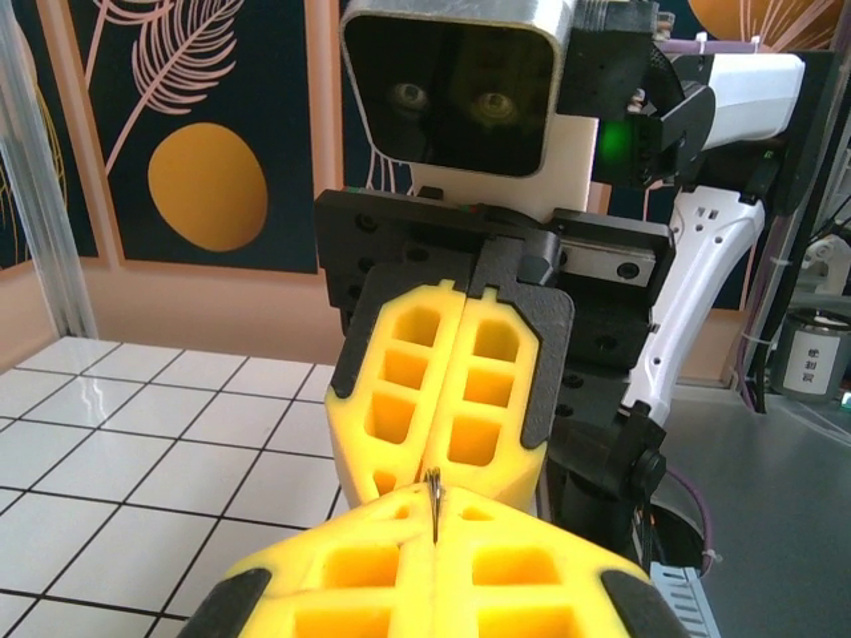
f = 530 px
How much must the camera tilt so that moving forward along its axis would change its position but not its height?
26°
